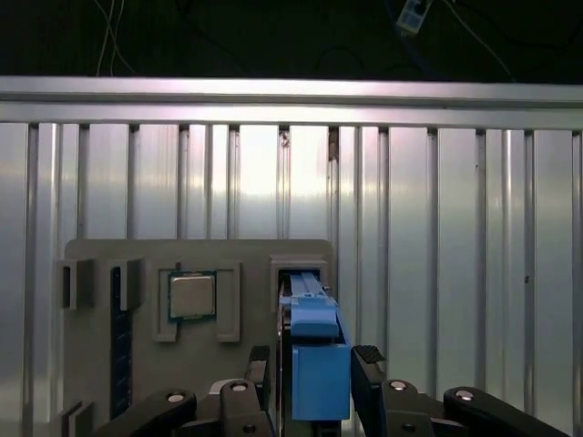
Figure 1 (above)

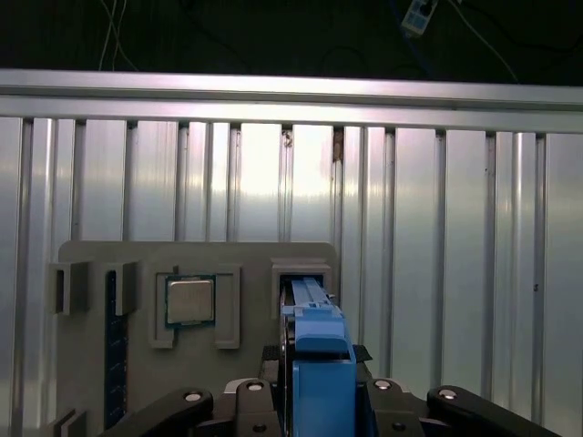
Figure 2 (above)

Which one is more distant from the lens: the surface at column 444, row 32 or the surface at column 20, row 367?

The surface at column 444, row 32.

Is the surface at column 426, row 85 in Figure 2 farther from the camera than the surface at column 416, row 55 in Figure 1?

No.

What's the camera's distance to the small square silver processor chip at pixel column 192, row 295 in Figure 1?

Around 0.268 metres.

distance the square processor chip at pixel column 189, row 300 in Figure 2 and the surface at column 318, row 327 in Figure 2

Around 0.154 metres.

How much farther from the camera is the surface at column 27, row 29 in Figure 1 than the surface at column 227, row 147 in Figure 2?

0.836 metres.

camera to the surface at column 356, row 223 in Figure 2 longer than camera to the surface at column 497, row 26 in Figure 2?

No.

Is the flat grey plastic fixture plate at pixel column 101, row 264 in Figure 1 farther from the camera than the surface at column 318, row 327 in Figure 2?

Yes.

